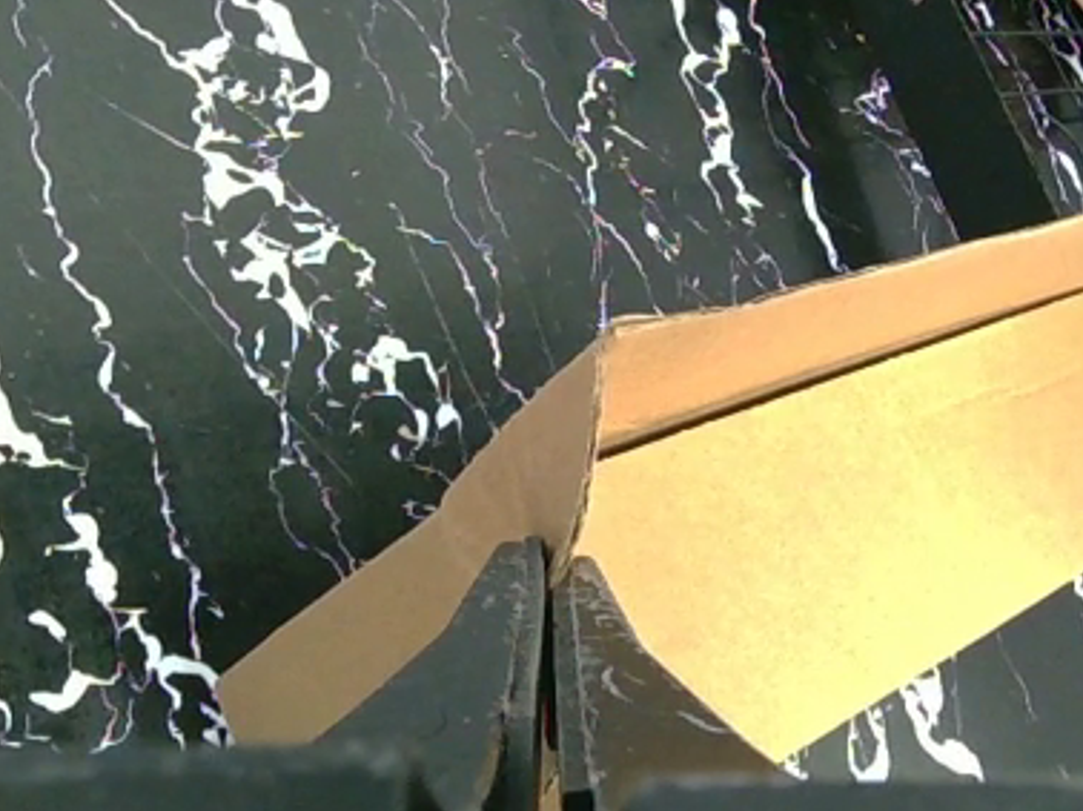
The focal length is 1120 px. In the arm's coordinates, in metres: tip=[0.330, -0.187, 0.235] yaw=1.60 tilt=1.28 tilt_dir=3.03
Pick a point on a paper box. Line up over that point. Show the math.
Paper box: at (817, 480)
Going straight down, the gripper lands at: (236, 743)
Gap right in the image ~ 0.072 m
Gap up in the image ~ 0.036 m
Image right, in the arm's axes = (cos(yaw), sin(yaw)) = (cos(1.60), sin(1.60)) = (-0.029, 1.000)
Image up, in the arm's axes = (-sin(yaw), cos(yaw)) = (-1.000, -0.029)
Move = gap right * image right + gap up * image up = 0.072 * (-0.029, 1.000) + 0.036 * (-1.000, -0.029) = (-0.038, 0.071) m
Goal = tip + move = (0.330, -0.187) + (-0.038, 0.071) = (0.292, -0.116) m
Distance to move = sqrt((-0.038)**2 + 0.071**2) = 0.081 m
Already lined up (within 0.02 m)? 0.081 >= 0.02, so no
